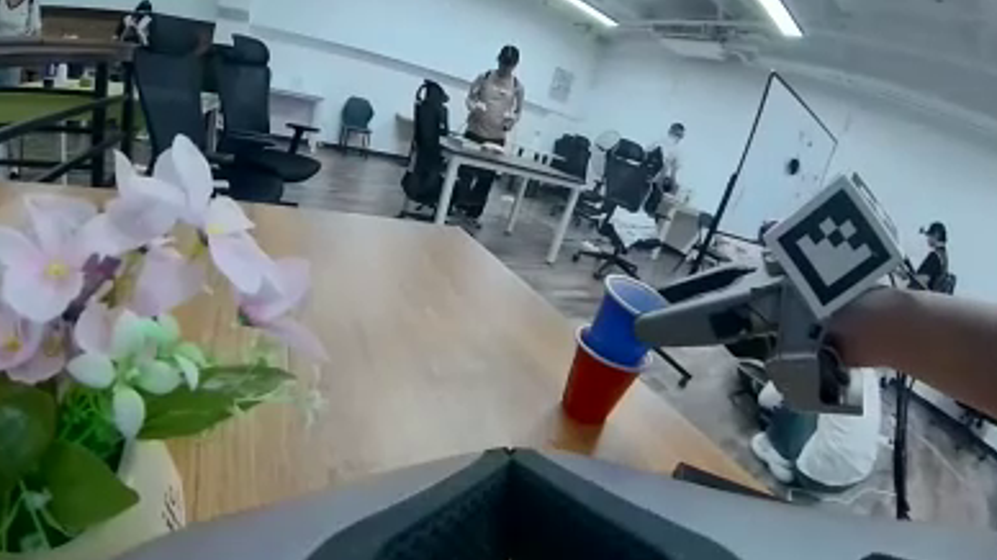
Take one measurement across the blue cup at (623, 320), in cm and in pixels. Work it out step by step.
Physical size: about 7.4 cm
Edge pixels: (606, 359), (639, 284)
Apparent size = sqrt((639 - 606)^2 + (359 - 284)^2) = 82 px
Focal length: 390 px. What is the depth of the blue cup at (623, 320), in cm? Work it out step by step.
Depth = focal length * physical size / apparent size = 390 * 7.4 / 82 = 35.2 cm
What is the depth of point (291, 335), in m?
0.170
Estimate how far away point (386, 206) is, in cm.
353.2
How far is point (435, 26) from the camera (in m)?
4.938
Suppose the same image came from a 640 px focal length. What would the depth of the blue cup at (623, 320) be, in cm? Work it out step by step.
Depth = focal length * physical size / apparent size = 640 * 7.4 / 82 = 57.8 cm
